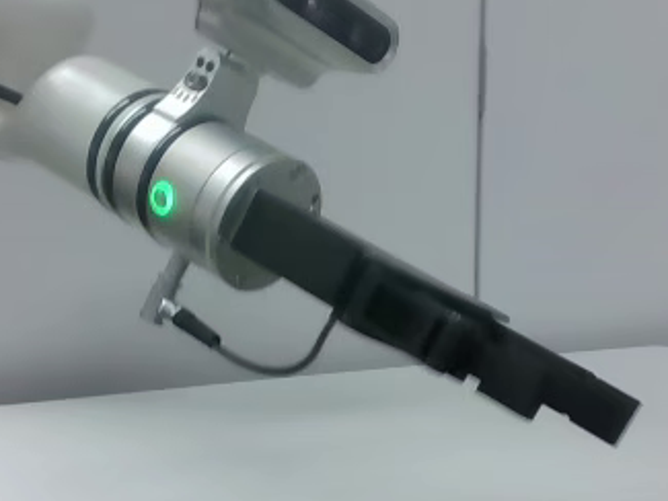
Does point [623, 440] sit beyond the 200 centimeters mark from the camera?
No
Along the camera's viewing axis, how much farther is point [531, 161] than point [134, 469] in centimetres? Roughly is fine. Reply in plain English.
Point [531, 161] sits 17 centimeters further back.
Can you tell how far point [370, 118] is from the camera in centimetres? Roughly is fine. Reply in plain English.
Maybe 89 centimeters.
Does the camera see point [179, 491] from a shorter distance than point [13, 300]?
Yes
